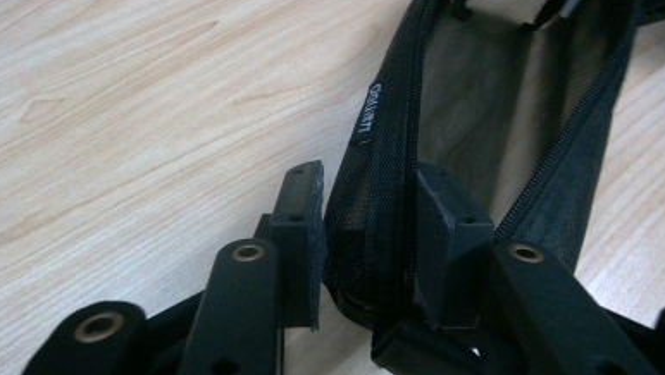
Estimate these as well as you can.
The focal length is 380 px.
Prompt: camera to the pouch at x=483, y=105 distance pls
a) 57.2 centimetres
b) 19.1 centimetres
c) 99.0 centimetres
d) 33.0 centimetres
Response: b) 19.1 centimetres

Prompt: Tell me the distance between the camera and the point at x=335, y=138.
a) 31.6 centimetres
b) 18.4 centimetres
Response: b) 18.4 centimetres

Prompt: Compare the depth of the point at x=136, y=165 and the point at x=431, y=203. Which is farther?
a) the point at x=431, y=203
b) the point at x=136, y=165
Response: b) the point at x=136, y=165

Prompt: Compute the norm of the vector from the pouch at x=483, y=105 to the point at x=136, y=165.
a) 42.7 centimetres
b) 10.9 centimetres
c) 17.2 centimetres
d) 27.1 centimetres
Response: c) 17.2 centimetres

